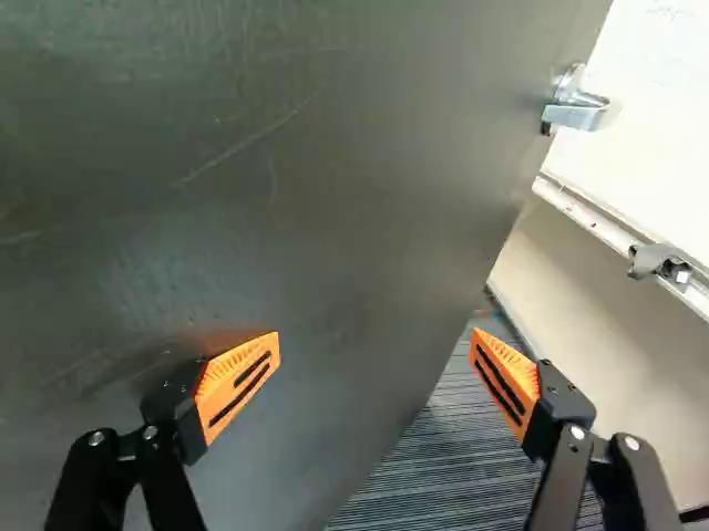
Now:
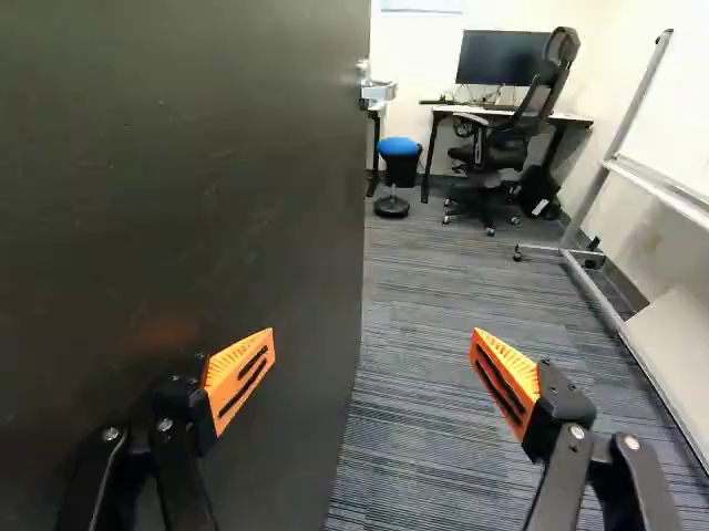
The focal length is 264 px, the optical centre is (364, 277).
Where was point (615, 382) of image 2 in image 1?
[479, 315]
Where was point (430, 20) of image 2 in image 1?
out of view
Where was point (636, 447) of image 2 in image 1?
on the gripper
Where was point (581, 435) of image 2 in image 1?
on the gripper
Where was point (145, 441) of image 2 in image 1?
on the gripper
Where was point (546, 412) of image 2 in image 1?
on the gripper
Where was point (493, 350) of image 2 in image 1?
on the gripper
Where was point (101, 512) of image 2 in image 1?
on the gripper
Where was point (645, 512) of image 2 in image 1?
on the gripper
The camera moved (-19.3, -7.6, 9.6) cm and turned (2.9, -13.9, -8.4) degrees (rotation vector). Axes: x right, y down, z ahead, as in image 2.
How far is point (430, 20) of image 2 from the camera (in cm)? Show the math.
Match in image 1: out of view, so can't triangulate
Depth ≈ 223.7 cm
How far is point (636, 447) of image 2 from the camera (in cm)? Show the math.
Match in image 1: it moves with the camera, so can't triangulate
Depth ≈ 9.4 cm
